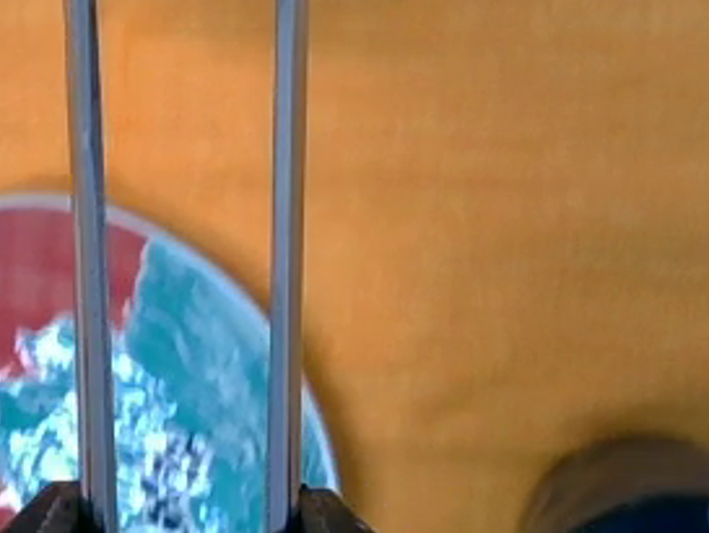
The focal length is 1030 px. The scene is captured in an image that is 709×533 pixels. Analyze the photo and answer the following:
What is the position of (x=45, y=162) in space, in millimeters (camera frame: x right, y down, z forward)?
(-111, -38, 360)

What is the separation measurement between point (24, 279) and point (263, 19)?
4.80 inches

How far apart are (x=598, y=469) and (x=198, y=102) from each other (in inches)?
6.92

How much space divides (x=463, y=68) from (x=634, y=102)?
54 millimetres

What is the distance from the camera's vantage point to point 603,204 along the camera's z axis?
343mm

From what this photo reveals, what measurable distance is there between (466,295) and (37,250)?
0.147 metres

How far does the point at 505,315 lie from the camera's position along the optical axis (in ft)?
1.141

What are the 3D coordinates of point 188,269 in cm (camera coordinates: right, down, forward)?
(-5.5, 0.1, 33.6)

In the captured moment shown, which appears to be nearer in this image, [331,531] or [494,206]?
[331,531]

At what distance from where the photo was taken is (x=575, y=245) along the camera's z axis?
13.58 inches

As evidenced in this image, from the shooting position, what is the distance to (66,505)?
0.415 feet

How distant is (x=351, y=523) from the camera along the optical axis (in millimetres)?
122

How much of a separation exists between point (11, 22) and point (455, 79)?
157 mm

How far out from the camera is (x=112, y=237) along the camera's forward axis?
33.8 cm

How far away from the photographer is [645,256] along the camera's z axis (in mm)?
343

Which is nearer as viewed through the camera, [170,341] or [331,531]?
[331,531]

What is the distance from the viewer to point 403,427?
353mm

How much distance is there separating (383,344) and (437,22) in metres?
0.106

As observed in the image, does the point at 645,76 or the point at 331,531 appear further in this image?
the point at 645,76

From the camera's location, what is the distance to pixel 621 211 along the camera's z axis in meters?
0.343

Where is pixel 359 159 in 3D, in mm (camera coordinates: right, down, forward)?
(1, -35, 350)
